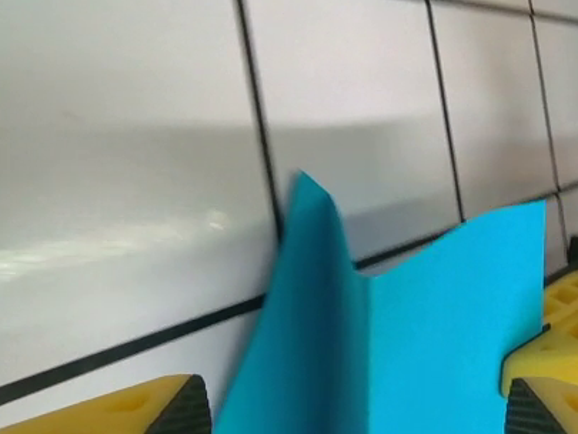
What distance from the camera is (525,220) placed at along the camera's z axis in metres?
0.167

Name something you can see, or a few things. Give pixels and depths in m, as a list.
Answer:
- paper [410, 379]: 0.154 m

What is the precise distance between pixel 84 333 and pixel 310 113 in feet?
0.313

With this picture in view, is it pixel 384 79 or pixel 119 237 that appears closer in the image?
pixel 119 237

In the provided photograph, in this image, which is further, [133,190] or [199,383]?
[133,190]

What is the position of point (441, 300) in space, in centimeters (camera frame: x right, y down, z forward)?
(4.3, 2.3, 15.5)

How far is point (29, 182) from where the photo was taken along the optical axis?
0.131 m

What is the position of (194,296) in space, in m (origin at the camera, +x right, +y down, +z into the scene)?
(-0.025, 0.021, 0.156)

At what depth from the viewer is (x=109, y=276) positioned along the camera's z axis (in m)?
0.142

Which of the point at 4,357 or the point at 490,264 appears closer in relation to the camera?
the point at 4,357

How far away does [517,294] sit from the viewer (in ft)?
0.566

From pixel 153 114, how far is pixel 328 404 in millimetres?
100

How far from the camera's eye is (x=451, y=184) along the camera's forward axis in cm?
23.6

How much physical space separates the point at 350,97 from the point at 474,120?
0.082m

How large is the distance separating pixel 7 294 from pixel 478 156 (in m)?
0.197

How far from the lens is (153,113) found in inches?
5.95

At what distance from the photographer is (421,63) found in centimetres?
22.7

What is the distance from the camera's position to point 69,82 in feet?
0.452
